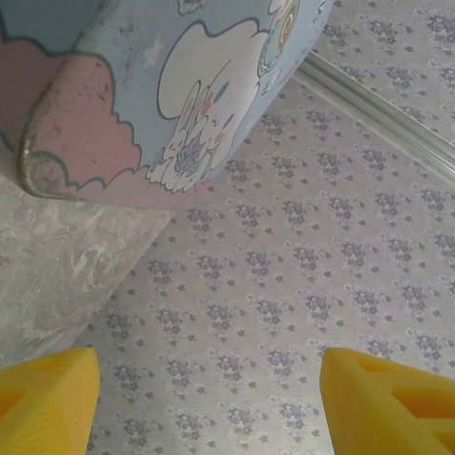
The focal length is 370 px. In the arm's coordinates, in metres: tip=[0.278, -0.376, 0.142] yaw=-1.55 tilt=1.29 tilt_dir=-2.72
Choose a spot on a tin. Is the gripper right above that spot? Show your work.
Tin: pixel (115, 95)
Going straight down, the gripper lands: left of the image
Offset right in the image ≈ 0.038 m
Offset up in the image ≈ 0.029 m
Image right, in the arm's axes = (cos(yaw), sin(yaw)) = (cos(-1.55), sin(-1.55)) = (0.021, -1.000)
Image up, in the arm's axes = (-sin(yaw), cos(yaw)) = (1.000, 0.021)
Move = offset right × image right + offset up × image up = 0.038 × (0.021, -1.000) + 0.029 × (1.000, 0.021) = (0.030, -0.037) m
New position = tip + move = (0.278, -0.376) + (0.030, -0.037) = (0.308, -0.413) m
Length of the move = √(0.030² + (-0.037)²) = 0.048 m
Lined up (within 0.02 m)? 0.048 ≥ 0.02, so no
